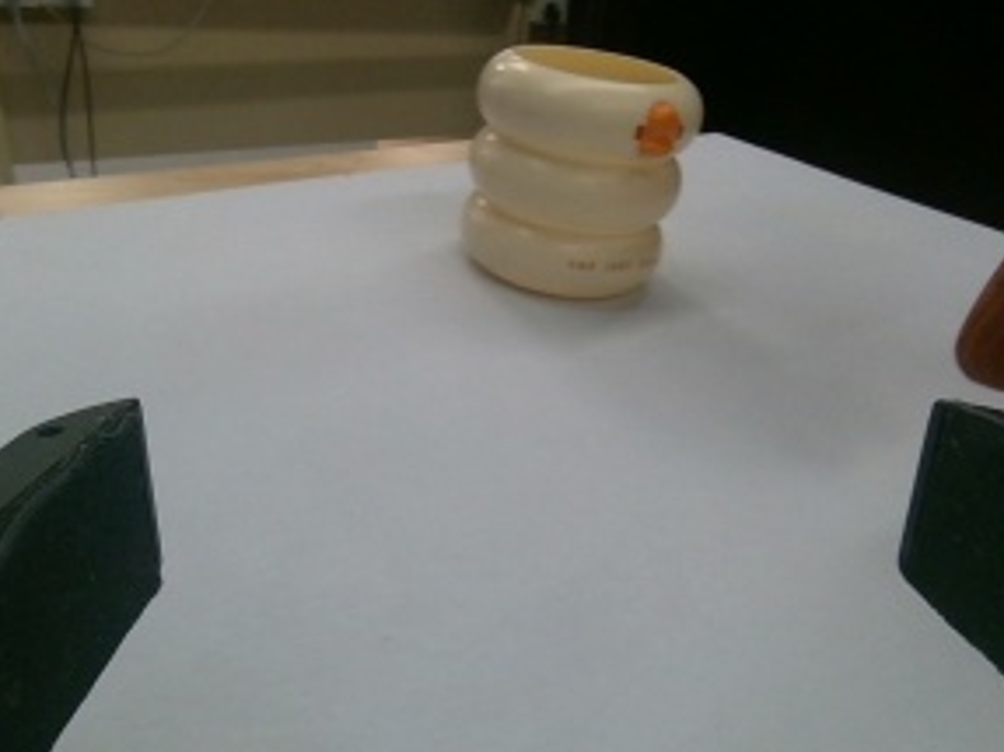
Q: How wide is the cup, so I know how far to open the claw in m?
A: About 0.097 m.
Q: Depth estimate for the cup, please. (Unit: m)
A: About 0.316 m.
